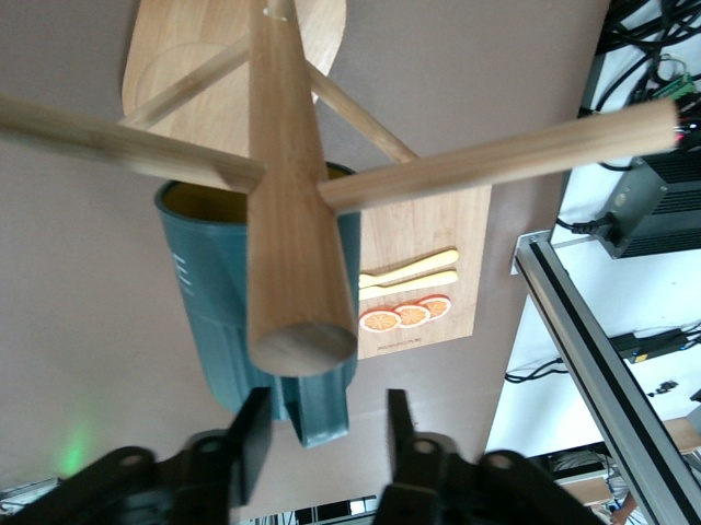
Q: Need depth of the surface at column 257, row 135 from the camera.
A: Roughly 5 in.
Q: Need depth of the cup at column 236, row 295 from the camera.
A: Roughly 6 in.
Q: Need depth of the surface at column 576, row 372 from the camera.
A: Roughly 17 in.
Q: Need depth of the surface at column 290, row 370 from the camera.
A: Roughly 4 in.
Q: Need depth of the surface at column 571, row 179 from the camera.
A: Roughly 19 in.
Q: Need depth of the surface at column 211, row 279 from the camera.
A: Roughly 6 in.
